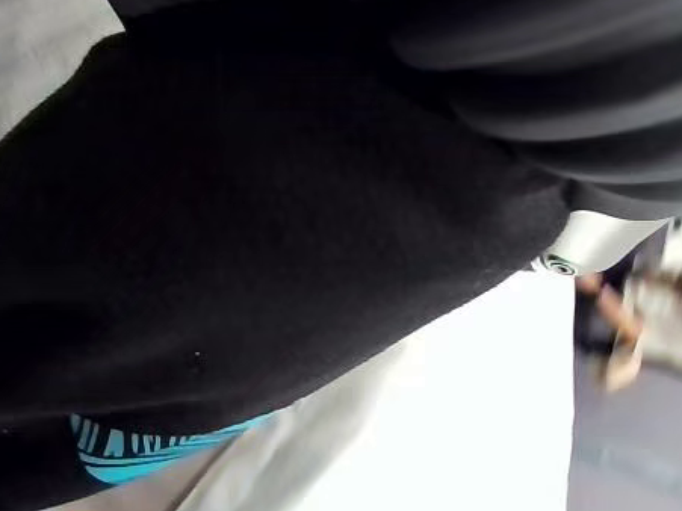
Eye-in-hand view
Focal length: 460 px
Based on this photo, what's the distance between the spot at column 531, row 74 and the spot at column 537, row 139? Use m.

0.011 meters

What depth would a depth sensor at the camera report for the spot at column 477, row 124? Use m.

0.069 meters

is the camera less than 0.12 meters away from the spot at column 635, row 156

yes

What distance separates the spot at column 641, row 15 from the camera? Use m.

0.048 meters

Give me the range from the camera to the spot at column 531, row 74. Use m.

0.058 meters

how far the spot at column 635, row 156 from the spot at column 477, row 124
Use m.

0.025 meters

